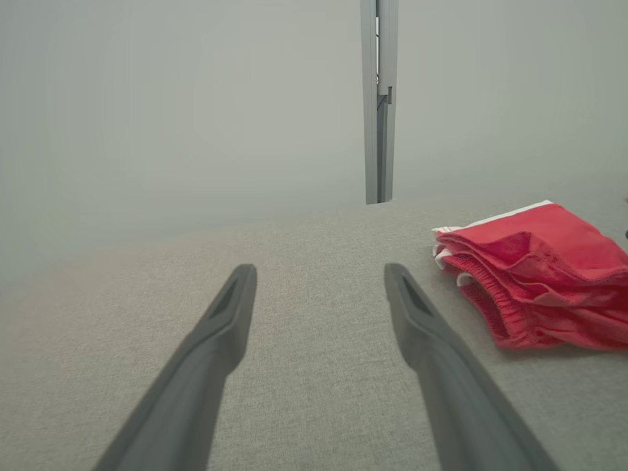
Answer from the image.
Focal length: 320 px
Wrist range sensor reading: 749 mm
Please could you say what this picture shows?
It shows a robot gripper's two open fingers over a greyish surface with a bunched-up red cloth item on the right and a metal post in the background.
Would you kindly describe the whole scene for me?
A crumpled piece of red fabric with some white edging lies on the right side of a greyish surface. Two dark gripper fingers reach in from the bottom of the view. Behind the surface is a pale, plain backdrop with a vertical metal post.
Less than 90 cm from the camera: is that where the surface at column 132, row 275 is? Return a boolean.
true
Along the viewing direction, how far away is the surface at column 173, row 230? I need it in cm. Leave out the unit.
78.0
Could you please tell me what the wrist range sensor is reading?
The wrist range sensor is reading 749 mm.
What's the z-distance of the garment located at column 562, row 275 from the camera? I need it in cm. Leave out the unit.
17.7
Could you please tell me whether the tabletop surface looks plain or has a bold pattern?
It looks plain, with a fine, slightly speckled texture and no bold pattern.
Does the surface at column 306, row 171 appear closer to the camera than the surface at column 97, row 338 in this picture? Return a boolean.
false
